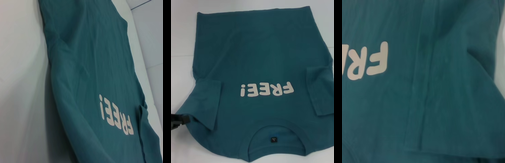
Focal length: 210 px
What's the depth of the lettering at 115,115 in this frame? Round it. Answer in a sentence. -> The depth is 43cm.
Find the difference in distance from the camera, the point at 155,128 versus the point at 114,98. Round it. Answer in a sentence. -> It's 30cm deeper.
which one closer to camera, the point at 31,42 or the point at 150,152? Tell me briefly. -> The point at 31,42.
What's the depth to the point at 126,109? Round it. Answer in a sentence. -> It's 51cm away.
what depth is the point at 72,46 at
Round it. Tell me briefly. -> Estimated at 35cm.
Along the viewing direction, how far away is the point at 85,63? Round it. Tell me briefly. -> Somewhere near 38cm.
